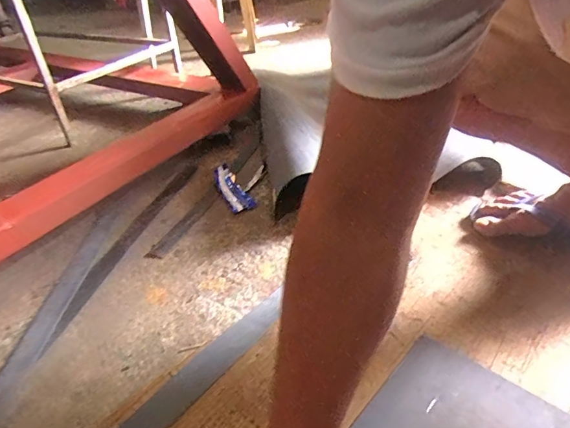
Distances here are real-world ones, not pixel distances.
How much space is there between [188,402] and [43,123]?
1.179 meters

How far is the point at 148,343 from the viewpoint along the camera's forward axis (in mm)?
592

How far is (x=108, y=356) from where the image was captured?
577 mm

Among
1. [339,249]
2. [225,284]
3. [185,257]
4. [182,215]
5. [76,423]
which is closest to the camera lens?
[339,249]

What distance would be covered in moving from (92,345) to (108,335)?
2.5cm

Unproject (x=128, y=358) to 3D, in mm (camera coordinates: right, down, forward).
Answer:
(-219, 202, 573)

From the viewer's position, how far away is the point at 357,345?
1.078 ft

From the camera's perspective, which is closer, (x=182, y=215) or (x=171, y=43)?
(x=182, y=215)

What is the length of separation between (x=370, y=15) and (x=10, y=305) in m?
0.727

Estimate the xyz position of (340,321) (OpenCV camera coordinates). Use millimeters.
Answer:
(43, 85, 334)

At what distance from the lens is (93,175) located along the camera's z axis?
0.819 meters

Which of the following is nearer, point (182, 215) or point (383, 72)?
point (383, 72)

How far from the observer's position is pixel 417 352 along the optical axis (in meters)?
0.525

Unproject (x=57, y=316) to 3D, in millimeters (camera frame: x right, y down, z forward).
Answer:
(-361, 161, 644)

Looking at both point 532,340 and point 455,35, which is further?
point 532,340

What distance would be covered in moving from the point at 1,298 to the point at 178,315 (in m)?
0.329

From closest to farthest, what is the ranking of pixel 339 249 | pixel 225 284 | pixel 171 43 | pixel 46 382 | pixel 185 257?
1. pixel 339 249
2. pixel 46 382
3. pixel 225 284
4. pixel 185 257
5. pixel 171 43

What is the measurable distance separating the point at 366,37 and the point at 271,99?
3.251 feet

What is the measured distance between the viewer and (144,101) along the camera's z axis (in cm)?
143.0

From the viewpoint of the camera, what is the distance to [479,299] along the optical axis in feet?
1.984

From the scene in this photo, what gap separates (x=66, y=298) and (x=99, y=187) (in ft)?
0.808

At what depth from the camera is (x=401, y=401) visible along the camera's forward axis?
1.551ft

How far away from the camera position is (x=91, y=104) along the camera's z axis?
1426 mm
